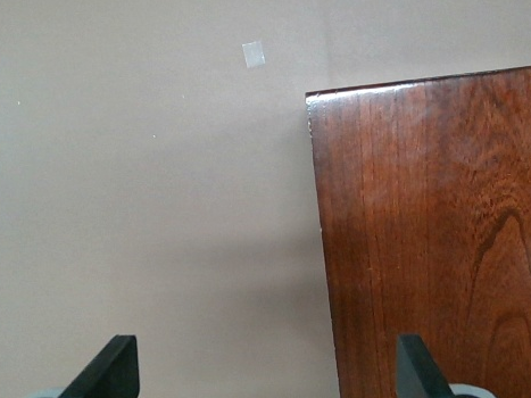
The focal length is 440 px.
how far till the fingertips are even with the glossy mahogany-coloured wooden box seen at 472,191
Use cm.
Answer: approximately 20.0 cm
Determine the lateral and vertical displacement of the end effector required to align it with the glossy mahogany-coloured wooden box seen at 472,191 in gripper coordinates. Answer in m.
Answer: right 0.155 m, up 0.039 m
